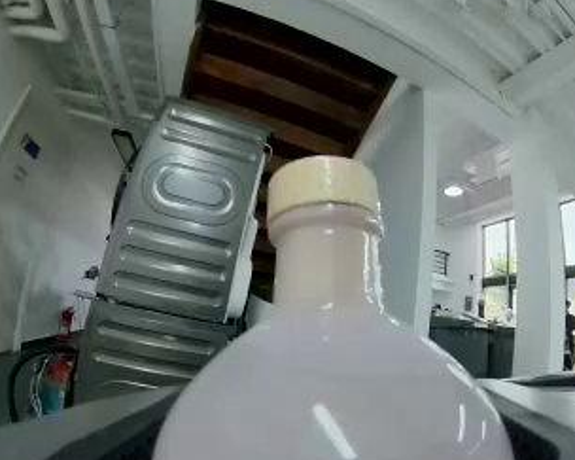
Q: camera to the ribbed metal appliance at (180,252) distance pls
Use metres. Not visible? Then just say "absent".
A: About 1.01 metres from the camera.
